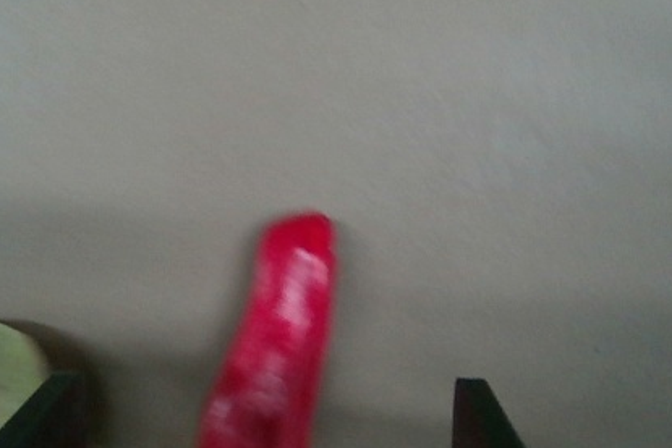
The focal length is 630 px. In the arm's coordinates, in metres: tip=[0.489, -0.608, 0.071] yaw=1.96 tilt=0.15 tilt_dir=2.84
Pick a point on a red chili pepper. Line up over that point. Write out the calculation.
Red chili pepper: at (267, 388)
Where the gripper would land: (266, 368)
Gap right in the image ≈ 0.000 m
Gap up in the image ≈ -0.007 m
Image right, in the arm's axes = (cos(yaw), sin(yaw)) = (cos(1.96), sin(1.96)) = (-0.379, 0.925)
Image up, in the arm's axes = (-sin(yaw), cos(yaw)) = (-0.925, -0.379)
Move = gap right · image right + gap up · image up = 0.000 · (-0.379, 0.925) + (-0.007) · (-0.925, -0.379) = (0.006, 0.003) m
Goal = tip + move = (0.489, -0.608) + (0.006, 0.003) = (0.495, -0.605) m
Length of the move = √(0.006² + 0.003²) = 0.007 m
Lined up before moving (within 0.02 m)? 0.007 < 0.02, so yes
